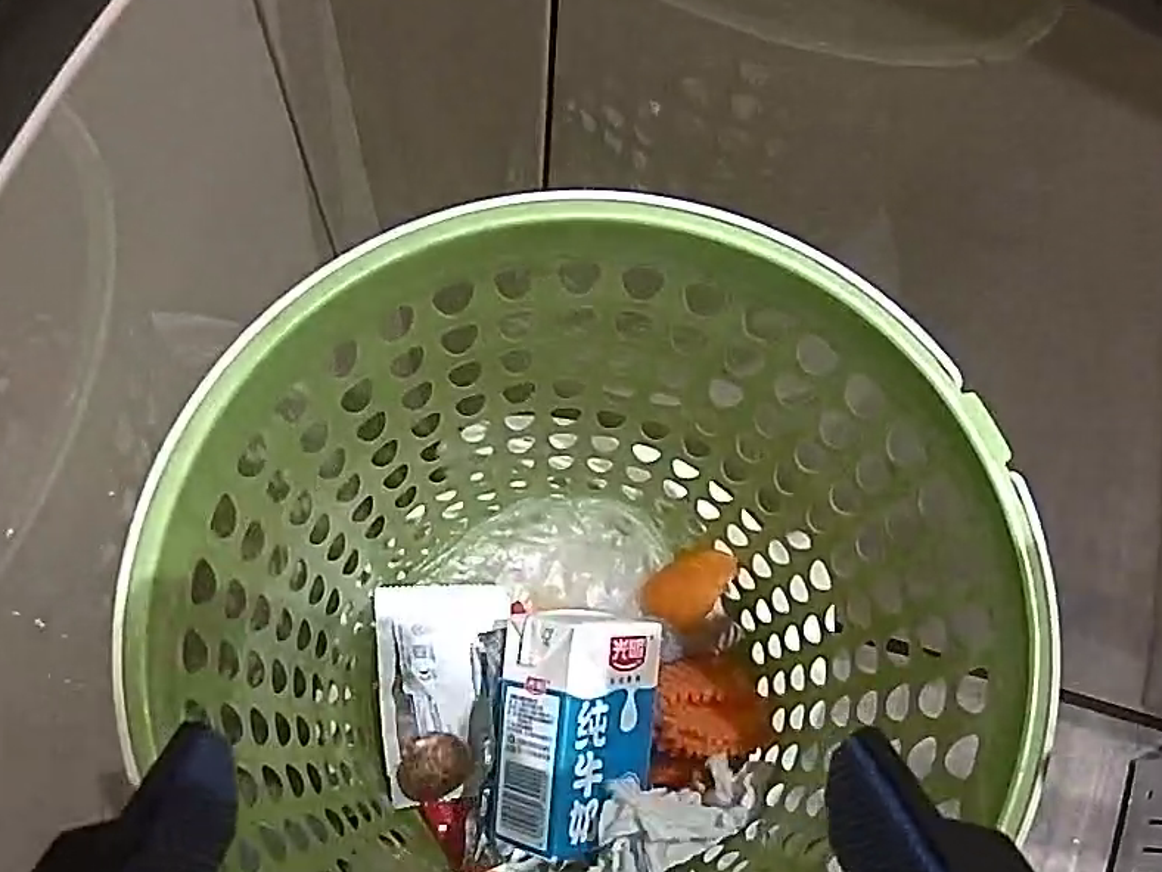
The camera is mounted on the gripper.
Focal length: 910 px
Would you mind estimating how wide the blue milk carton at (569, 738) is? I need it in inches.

3 in.

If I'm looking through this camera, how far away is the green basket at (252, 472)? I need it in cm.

28 cm.

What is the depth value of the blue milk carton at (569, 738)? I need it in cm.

39 cm.

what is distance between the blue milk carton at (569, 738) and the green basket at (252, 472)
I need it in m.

0.19 m.

